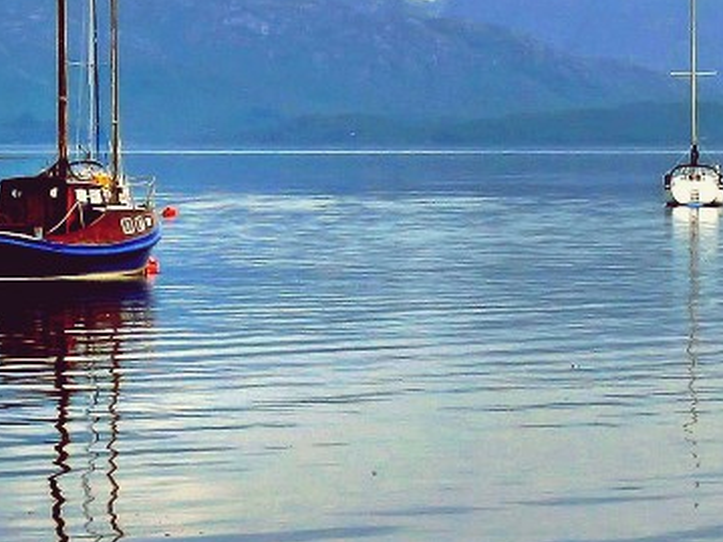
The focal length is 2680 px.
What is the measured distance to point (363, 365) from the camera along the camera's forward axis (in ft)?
203

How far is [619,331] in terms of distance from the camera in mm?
73594

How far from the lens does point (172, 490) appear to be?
39412mm

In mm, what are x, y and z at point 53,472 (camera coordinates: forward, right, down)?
(41651, -4803, 3140)

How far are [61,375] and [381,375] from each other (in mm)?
7131

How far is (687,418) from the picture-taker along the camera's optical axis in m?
49.9

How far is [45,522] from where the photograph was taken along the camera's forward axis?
35963 mm

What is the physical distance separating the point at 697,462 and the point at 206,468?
7.82m

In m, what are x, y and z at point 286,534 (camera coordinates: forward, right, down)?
(34.64, -0.97, 3.42)

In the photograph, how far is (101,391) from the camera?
55782mm

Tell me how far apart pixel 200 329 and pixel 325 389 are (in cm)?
1941

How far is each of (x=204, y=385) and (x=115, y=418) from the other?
23.8 ft

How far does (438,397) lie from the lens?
5389 centimetres

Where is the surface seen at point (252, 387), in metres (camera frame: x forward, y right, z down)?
(57.05, -2.32, 2.49)

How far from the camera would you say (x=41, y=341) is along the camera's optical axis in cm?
6955

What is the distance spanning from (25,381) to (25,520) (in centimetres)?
2197

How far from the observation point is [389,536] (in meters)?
34.4
